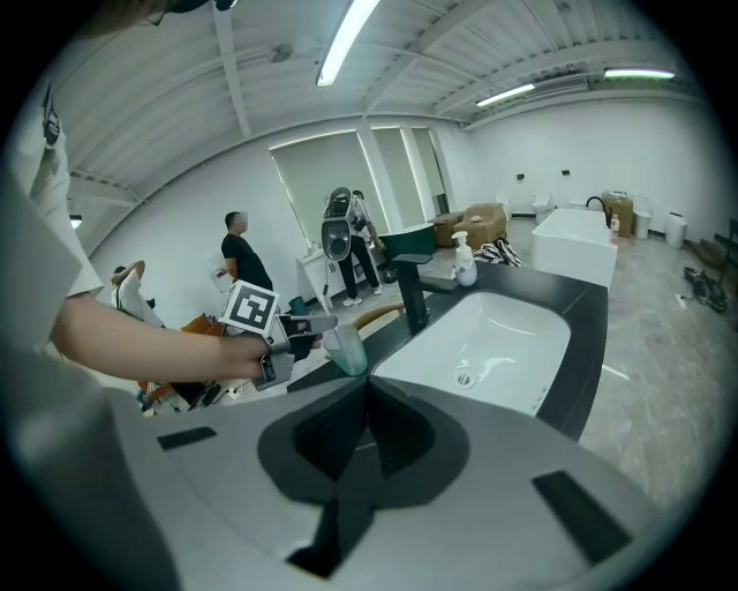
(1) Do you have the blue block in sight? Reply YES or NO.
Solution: NO
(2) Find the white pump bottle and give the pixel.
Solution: [465, 262]
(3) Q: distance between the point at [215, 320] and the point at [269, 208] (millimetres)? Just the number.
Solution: 1854
